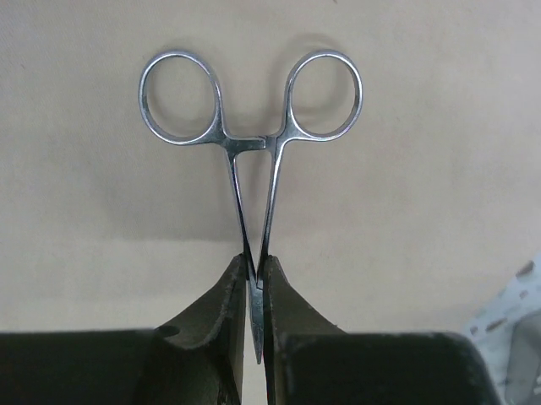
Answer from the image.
From the viewpoint of this photo, the point at (76,256) is fifteen centimetres away.
Comparing how far the point at (134,35) and the point at (96,297) are from the camera, the nearer is the point at (134,35).
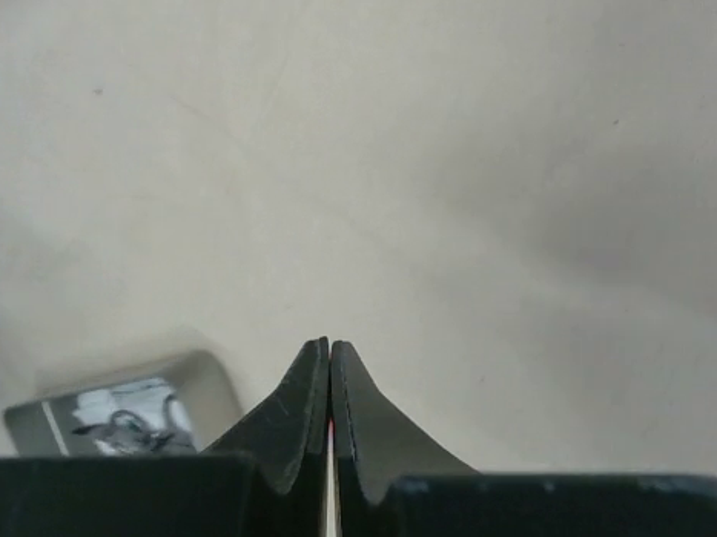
From the viewpoint of this photo, the point at (323,382) is eleven centimetres away.
Comparing how far the point at (201,368) and the point at (587,19) are from the camera, the nearer is the point at (587,19).
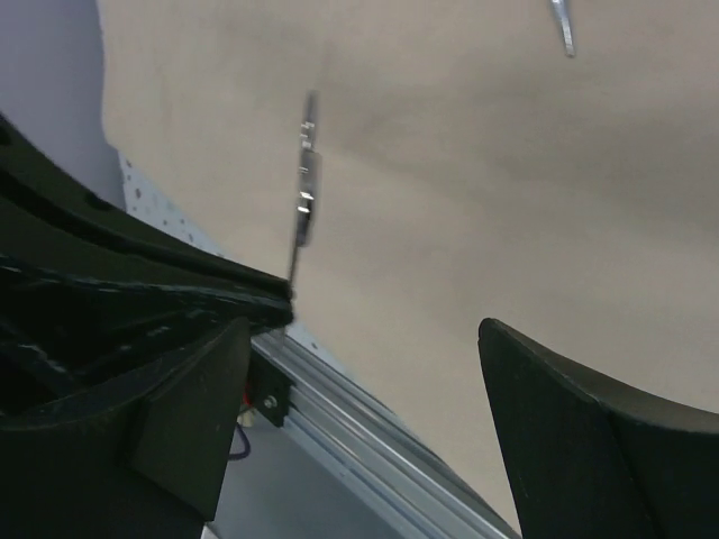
From the viewpoint of this photo, the point at (65,227) is fourteen centimetres away.
Comparing how far the point at (28,107) and the point at (151,303) are from the camera, the nearer is the point at (151,303).
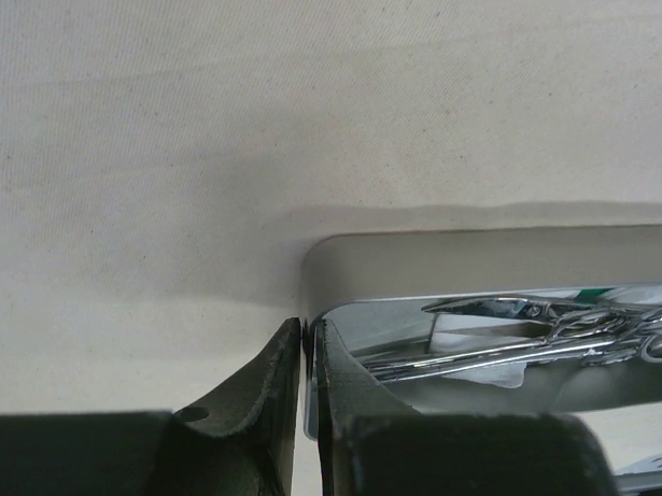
From the viewpoint of this photo, the point at (262,44) is ten centimetres away.
Comparing how far the point at (311,455) and the point at (150,170) are from the camera, the nearer is the point at (150,170).
